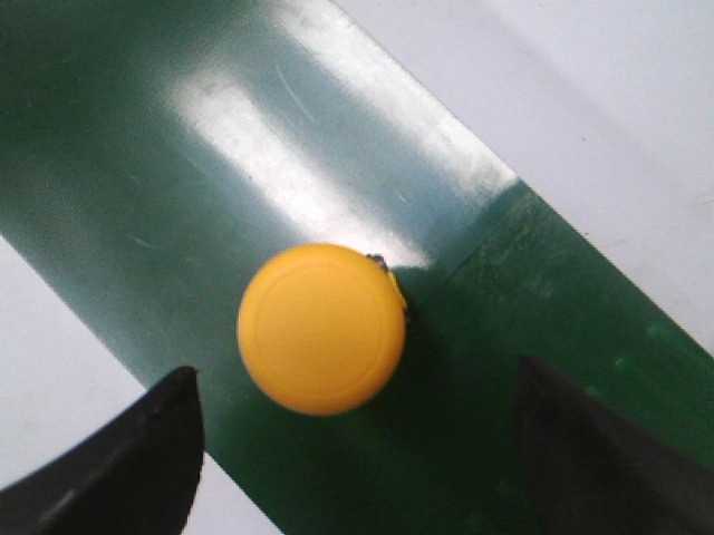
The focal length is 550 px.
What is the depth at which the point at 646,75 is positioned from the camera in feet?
0.88

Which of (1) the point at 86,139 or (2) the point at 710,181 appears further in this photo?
(2) the point at 710,181

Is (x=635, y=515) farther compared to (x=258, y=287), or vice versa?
(x=258, y=287)

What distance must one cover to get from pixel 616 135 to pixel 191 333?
216mm

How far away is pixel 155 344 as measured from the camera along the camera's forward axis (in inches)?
7.86

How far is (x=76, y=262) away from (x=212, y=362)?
0.06 m

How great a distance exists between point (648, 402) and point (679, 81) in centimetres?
16.6

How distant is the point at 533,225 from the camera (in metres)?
0.20

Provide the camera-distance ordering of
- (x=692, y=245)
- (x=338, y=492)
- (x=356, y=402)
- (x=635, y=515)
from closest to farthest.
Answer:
(x=635, y=515) < (x=356, y=402) < (x=338, y=492) < (x=692, y=245)

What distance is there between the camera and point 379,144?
0.20 m

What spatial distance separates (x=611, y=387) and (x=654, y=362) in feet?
0.06

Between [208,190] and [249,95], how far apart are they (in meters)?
0.04

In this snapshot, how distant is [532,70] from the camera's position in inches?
10.70

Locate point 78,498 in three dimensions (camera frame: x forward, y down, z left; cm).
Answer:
(6.9, 3.0, 3.4)

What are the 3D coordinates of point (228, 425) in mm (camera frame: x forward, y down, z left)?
(197, 61, 45)

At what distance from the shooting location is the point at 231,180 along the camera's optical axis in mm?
202

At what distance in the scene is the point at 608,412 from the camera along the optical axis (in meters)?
0.09

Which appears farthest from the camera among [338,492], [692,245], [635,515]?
[692,245]

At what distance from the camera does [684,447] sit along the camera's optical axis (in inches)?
7.42

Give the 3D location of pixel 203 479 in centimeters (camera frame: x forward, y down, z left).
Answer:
(26.8, 10.9, 7.2)

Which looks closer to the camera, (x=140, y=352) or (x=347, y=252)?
(x=347, y=252)

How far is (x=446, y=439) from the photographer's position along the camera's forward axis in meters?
0.19

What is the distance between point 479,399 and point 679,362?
0.07 metres
